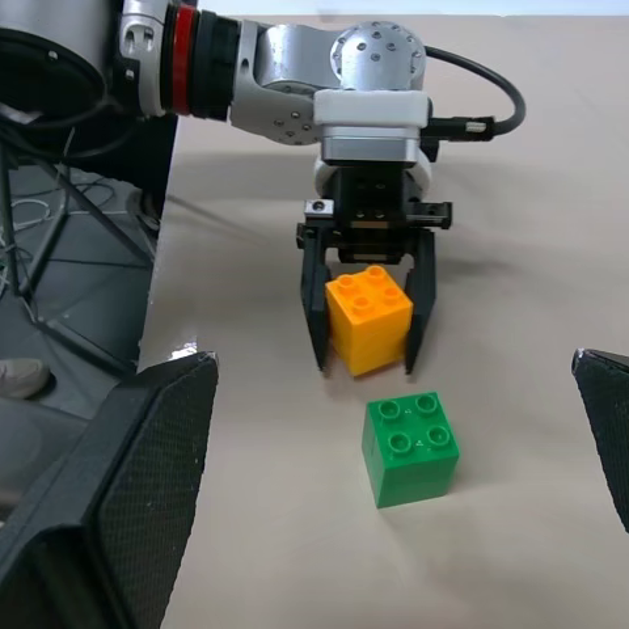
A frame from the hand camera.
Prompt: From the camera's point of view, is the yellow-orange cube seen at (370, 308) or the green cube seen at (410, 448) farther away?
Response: yellow-orange cube

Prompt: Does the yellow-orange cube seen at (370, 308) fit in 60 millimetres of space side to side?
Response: yes

